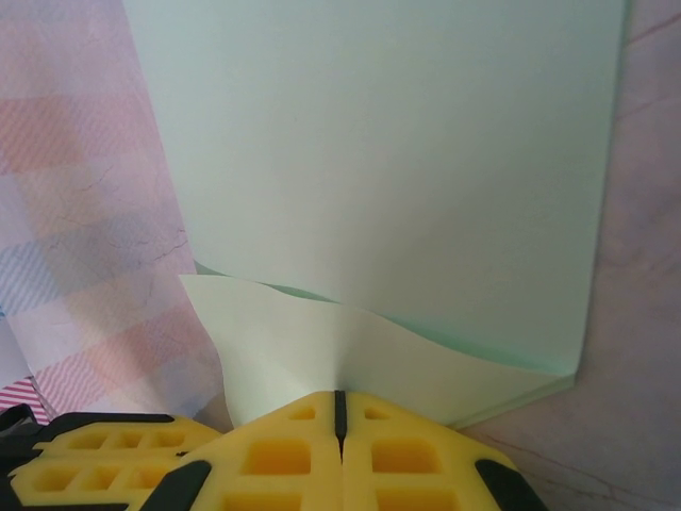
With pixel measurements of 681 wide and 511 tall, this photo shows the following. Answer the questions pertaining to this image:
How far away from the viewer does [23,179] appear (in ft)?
0.703

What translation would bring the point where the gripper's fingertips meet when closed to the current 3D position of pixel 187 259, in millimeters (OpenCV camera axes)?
(-45, -34, 30)

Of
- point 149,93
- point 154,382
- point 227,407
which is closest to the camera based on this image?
point 149,93

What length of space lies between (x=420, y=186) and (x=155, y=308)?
12.4cm

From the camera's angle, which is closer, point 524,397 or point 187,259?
point 524,397

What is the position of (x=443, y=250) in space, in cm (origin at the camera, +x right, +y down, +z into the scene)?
(1.7, -0.1, 6.4)

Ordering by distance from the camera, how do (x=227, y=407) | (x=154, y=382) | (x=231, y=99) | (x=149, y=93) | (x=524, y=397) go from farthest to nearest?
(x=154, y=382), (x=227, y=407), (x=149, y=93), (x=231, y=99), (x=524, y=397)

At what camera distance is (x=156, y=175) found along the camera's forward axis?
11.7 cm

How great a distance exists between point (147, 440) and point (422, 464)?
0.099m

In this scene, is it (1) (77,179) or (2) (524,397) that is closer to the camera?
(2) (524,397)

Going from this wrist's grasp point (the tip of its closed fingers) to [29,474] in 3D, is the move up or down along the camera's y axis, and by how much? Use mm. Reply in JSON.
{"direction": "down", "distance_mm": 24}

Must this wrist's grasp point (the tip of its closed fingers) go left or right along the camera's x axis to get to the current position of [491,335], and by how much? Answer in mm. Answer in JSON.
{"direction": "right", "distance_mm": 22}

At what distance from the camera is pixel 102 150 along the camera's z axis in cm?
13.6

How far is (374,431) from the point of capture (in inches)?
2.82

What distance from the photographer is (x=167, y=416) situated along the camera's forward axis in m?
0.147

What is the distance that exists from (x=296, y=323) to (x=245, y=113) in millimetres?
46

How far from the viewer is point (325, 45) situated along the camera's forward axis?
0.065 meters

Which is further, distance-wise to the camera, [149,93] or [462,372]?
[149,93]

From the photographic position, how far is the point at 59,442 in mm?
128

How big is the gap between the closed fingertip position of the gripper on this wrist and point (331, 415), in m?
0.016

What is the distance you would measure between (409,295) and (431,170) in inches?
0.87

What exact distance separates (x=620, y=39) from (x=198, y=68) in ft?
0.250

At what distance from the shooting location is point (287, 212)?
0.085 metres

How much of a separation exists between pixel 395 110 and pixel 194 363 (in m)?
0.120

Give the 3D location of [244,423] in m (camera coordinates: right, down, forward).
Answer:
(-0.030, 0.054, 0.135)

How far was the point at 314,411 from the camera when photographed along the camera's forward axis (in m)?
0.081

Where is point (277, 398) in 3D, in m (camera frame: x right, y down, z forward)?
(-0.016, 0.039, 0.115)
